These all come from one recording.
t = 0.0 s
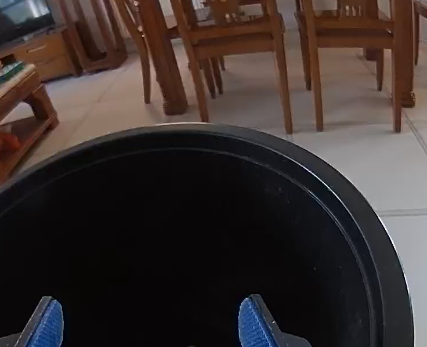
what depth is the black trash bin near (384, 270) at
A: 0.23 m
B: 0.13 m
B
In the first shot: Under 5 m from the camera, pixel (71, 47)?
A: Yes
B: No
A
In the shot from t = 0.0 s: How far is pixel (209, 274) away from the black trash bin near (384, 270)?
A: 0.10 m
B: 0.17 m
B
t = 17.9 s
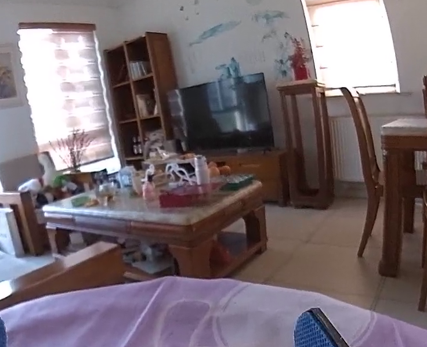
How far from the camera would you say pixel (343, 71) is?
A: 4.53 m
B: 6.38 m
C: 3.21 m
C
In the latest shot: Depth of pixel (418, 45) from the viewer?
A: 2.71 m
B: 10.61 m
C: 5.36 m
A
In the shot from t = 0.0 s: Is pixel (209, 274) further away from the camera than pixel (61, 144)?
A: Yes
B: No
B
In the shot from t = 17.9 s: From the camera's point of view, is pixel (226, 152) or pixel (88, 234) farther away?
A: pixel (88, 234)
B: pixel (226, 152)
B
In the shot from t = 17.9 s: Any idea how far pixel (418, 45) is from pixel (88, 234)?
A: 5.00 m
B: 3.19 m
B
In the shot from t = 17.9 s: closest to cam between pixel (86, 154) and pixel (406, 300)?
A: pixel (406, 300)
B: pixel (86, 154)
A
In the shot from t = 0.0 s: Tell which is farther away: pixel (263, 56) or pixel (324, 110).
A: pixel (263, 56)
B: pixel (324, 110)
A
